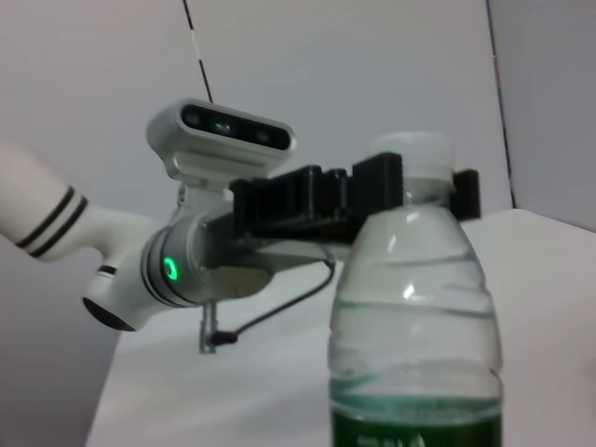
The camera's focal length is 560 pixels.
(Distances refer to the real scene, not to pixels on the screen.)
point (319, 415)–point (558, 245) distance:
40.7 cm
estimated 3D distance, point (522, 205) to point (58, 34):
70.7 cm
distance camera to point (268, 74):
79.2 cm
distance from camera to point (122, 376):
62.7 cm
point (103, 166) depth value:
78.8 cm
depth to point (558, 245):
70.7 cm
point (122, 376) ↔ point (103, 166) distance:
30.7 cm
